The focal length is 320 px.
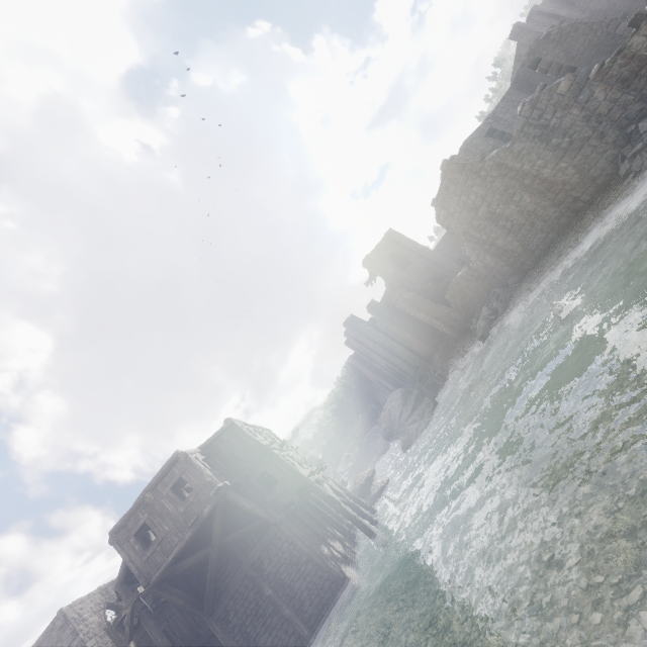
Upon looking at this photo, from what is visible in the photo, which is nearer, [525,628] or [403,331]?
[525,628]

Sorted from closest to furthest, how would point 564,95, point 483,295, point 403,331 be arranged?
1. point 564,95
2. point 483,295
3. point 403,331

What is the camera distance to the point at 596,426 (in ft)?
21.6

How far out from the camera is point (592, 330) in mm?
9578

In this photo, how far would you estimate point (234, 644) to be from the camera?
14.4m

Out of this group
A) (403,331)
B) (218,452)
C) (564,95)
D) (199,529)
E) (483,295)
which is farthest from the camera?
(403,331)

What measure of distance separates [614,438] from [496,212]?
15426 mm

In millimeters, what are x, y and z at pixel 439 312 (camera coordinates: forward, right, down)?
(29484, 10550, -967)

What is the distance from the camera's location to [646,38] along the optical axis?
10.2 meters

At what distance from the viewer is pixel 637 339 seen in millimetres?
7238

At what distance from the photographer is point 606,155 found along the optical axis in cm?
1319

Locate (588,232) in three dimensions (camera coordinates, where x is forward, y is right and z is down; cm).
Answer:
(1384, 1135, -391)

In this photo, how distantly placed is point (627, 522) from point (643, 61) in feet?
47.2

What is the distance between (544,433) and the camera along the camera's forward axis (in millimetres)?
8445

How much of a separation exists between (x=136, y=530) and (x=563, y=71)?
1103 inches

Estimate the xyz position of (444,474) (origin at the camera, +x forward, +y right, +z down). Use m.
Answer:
(14.14, 5.28, 6.61)

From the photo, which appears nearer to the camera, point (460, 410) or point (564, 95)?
point (564, 95)

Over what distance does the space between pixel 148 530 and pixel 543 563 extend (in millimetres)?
18293

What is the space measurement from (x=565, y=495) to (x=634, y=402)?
2163 mm

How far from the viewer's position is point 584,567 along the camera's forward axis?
15.6 feet

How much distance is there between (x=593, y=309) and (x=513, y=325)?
795cm

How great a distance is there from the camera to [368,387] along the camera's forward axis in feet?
250

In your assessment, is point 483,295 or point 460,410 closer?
point 460,410
